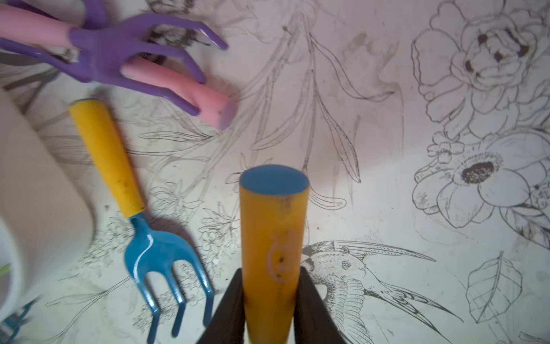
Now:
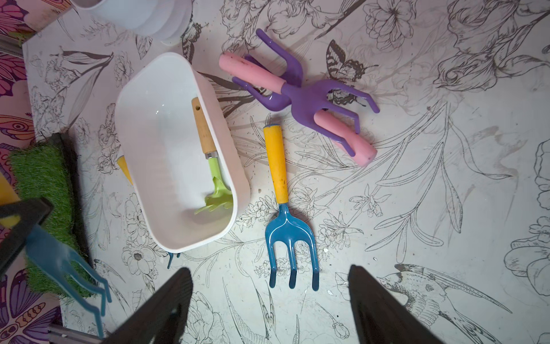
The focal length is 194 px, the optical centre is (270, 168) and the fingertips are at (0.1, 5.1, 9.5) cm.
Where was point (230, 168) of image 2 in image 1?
out of view
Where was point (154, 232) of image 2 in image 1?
out of view
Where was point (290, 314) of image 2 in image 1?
out of view
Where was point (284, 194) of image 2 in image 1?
[130, 202]
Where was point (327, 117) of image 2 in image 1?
[148, 66]
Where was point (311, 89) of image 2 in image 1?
[118, 30]
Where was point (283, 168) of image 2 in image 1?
[120, 163]
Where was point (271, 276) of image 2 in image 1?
[151, 327]
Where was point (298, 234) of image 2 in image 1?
[174, 252]
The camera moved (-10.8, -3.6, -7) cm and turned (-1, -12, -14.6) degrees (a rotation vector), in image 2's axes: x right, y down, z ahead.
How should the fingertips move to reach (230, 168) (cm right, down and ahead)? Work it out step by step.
Same point in image 1: out of view, so can't triangulate
Depth by eye ≈ 23.9 cm
Right of the camera = (x − centre x) × depth ÷ focal length = (230 − 270) × 23.9 ÷ 194 = -4.9 cm
Down from the camera = (y − centre y) × depth ÷ focal length = (168 − 168) × 23.9 ÷ 194 = 0.0 cm
Offset = (right, down, depth) − fingertips = (-4.9, 0.0, 23.9) − (0.1, 5.1, 9.5) = (-5.0, -5.1, 14.4) cm
If I closed now, would that point be between the fingertips? no
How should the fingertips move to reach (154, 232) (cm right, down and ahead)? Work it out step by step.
Same point in image 1: out of view, so can't triangulate
Depth by eye ≈ 28.5 cm
Right of the camera ≈ -17.0 cm
Down from the camera ≈ 8.8 cm
Offset = (right, down, depth) − fingertips = (-17.0, 8.8, 28.5) − (0.1, 5.1, 9.5) = (-17.1, 3.7, 19.0) cm
If I closed now, would that point be between the fingertips? no
